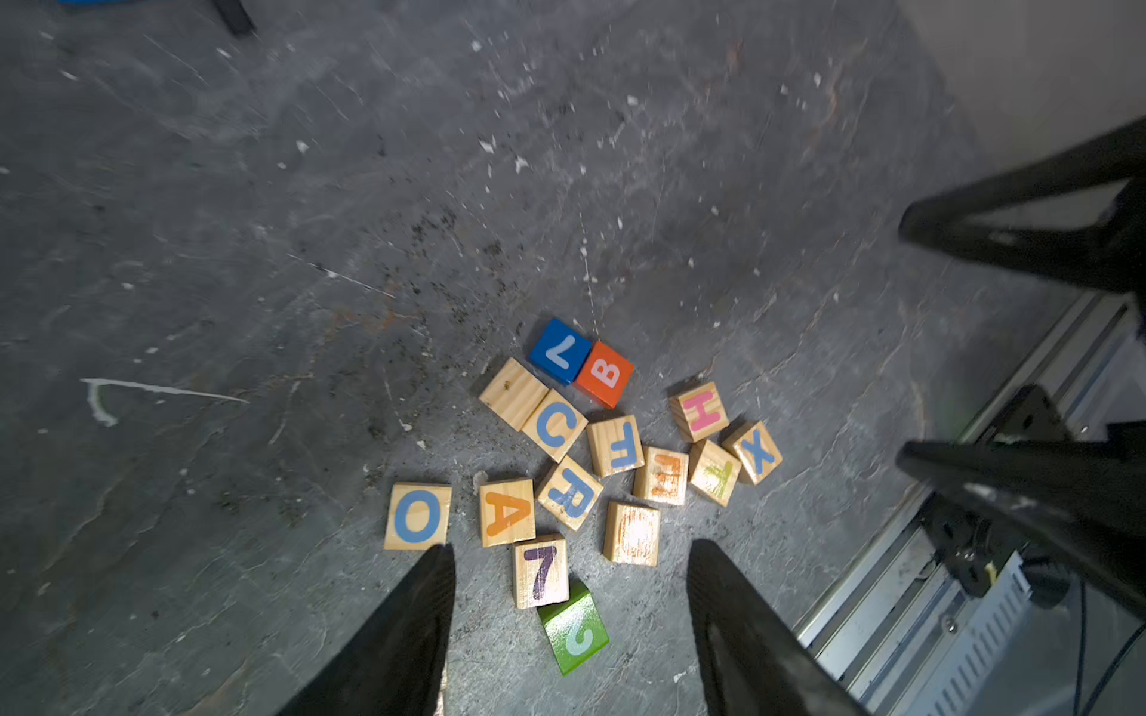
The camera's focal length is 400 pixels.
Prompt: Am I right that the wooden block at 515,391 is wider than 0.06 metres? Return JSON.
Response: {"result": false}

